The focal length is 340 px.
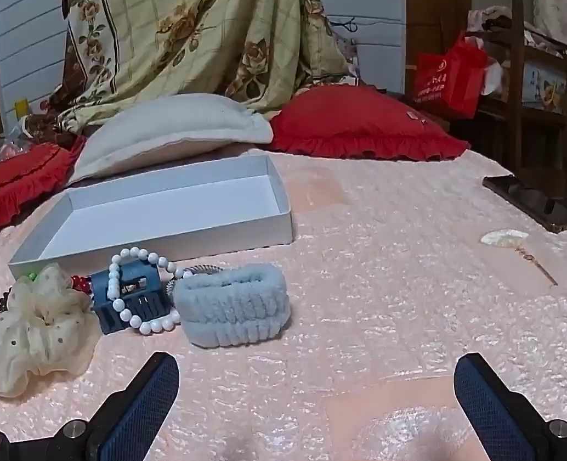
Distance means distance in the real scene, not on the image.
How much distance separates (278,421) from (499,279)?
230mm

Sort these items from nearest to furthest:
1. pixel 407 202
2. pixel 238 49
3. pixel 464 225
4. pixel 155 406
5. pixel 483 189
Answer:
1. pixel 155 406
2. pixel 464 225
3. pixel 407 202
4. pixel 483 189
5. pixel 238 49

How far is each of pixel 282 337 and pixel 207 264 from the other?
0.122 meters

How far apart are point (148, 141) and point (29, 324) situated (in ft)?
1.413

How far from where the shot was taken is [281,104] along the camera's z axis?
1.132 m

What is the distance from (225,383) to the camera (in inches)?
7.85

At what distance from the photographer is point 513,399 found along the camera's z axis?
0.211 ft

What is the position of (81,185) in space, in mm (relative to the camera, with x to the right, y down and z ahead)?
(-384, -92, 556)

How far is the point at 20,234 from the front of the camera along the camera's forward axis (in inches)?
16.26

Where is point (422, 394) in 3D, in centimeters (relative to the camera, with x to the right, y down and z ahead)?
(8.4, 9.9, 17.6)

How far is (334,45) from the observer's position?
1065 mm

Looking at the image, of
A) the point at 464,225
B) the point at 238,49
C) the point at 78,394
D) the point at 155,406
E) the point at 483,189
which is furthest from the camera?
the point at 238,49

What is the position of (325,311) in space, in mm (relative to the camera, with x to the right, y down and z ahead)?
(32, 62, 251)

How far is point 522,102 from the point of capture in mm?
890

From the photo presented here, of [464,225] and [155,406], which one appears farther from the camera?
[464,225]

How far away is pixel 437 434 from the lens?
15.0 centimetres

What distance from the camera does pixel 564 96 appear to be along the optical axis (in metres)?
0.900

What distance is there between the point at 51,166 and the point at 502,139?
129.1 cm

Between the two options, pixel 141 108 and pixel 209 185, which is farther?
pixel 141 108

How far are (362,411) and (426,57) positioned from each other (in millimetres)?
1434

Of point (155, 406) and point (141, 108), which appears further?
point (141, 108)

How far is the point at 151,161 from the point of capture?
0.599 m

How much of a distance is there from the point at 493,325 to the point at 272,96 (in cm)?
105.7
